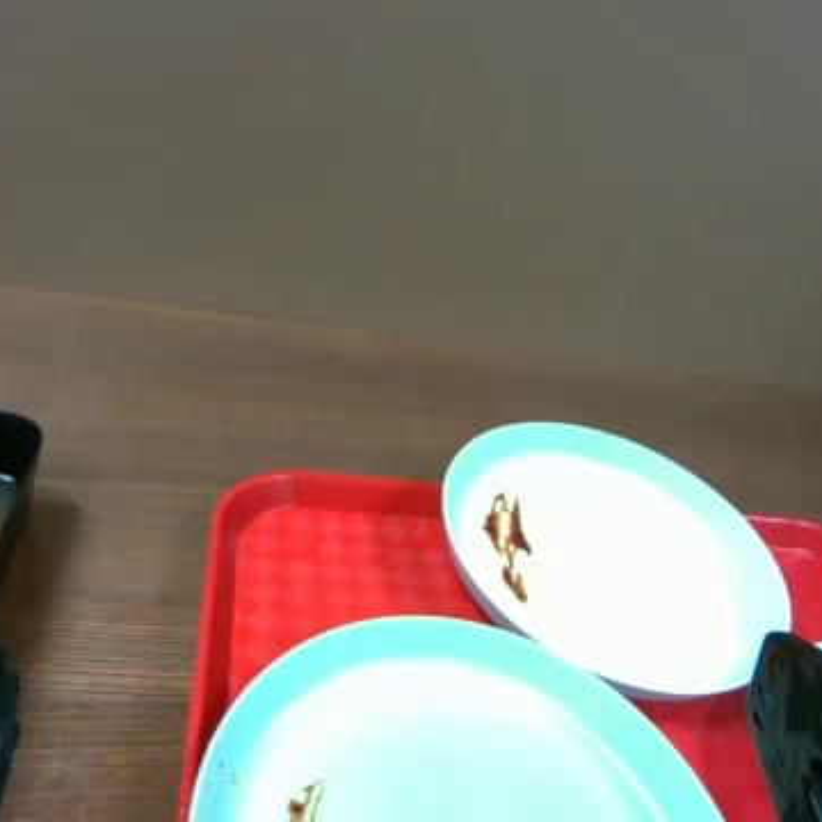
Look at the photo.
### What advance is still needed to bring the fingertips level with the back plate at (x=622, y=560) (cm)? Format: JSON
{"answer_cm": 25.8}

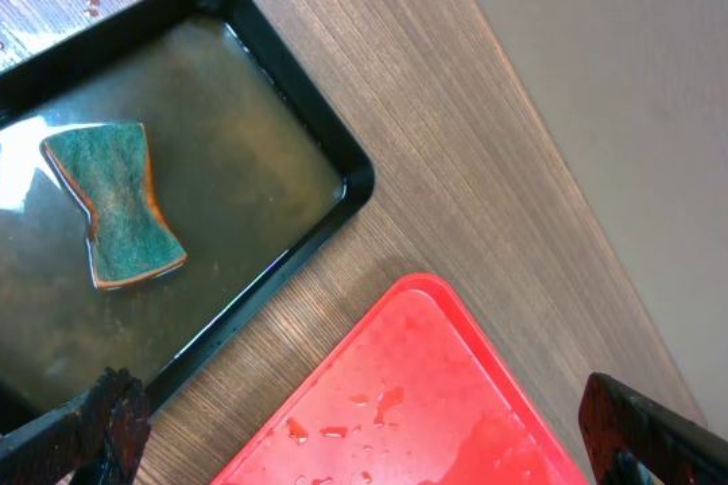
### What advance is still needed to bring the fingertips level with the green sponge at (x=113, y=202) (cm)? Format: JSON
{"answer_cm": 16.1}

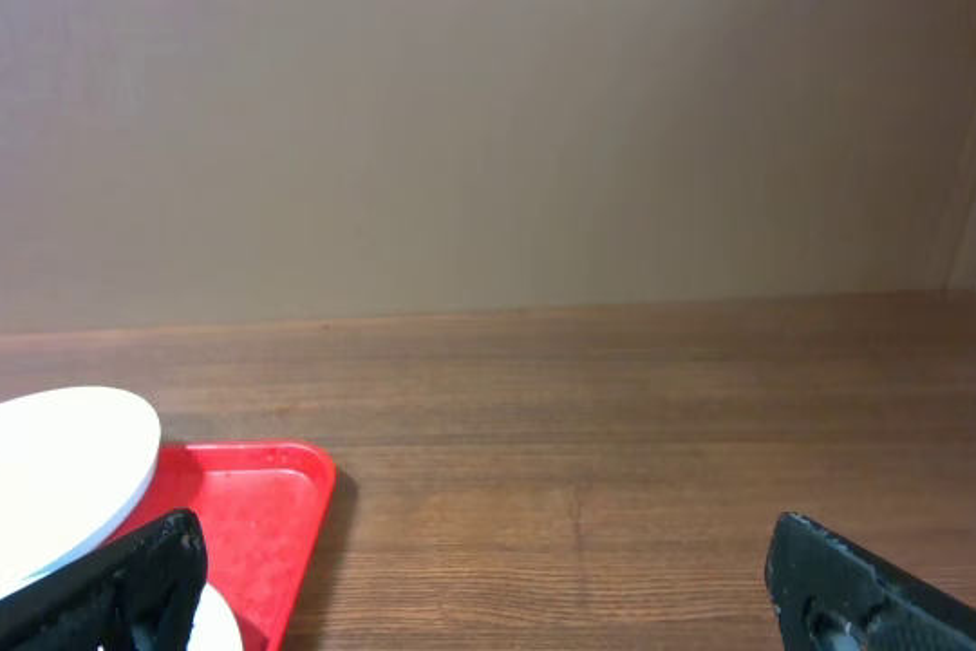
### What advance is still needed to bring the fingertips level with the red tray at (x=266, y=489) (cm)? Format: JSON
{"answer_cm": 23.0}

